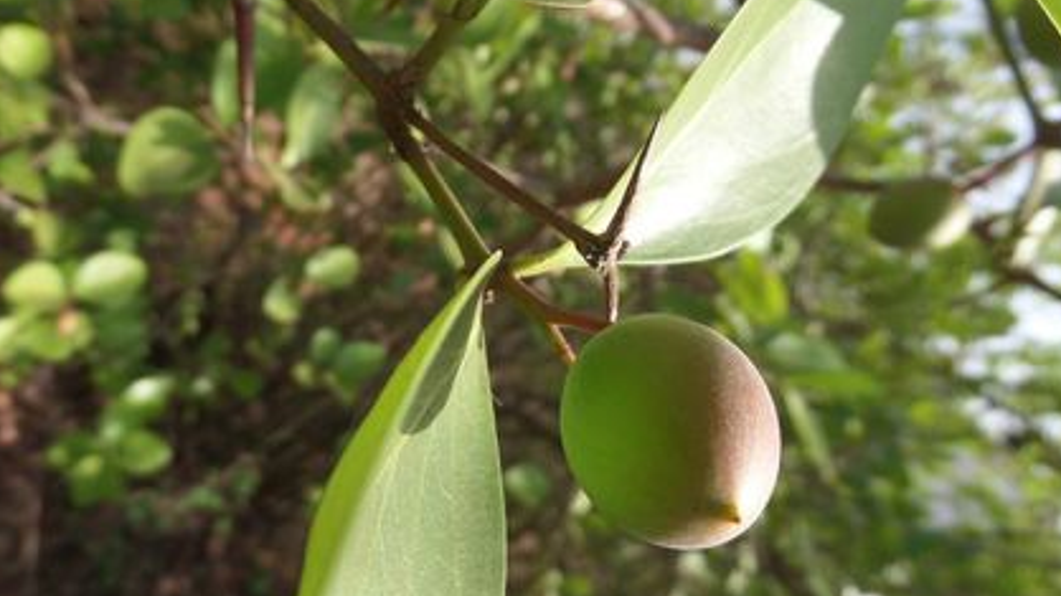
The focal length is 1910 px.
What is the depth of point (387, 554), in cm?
20.0
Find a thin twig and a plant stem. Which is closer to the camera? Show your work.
Thin twig: at (244, 57), depth ≈ 28.9 cm
Plant stem: at (503, 183), depth ≈ 21.2 cm
Depths: 21.2 < 28.9
Answer: plant stem
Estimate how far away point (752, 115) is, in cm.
23.0
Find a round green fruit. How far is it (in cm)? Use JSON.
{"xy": [671, 432], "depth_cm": 20.7}
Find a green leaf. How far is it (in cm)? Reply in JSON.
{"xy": [409, 521], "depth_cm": 20.3}
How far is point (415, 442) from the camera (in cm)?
20.2
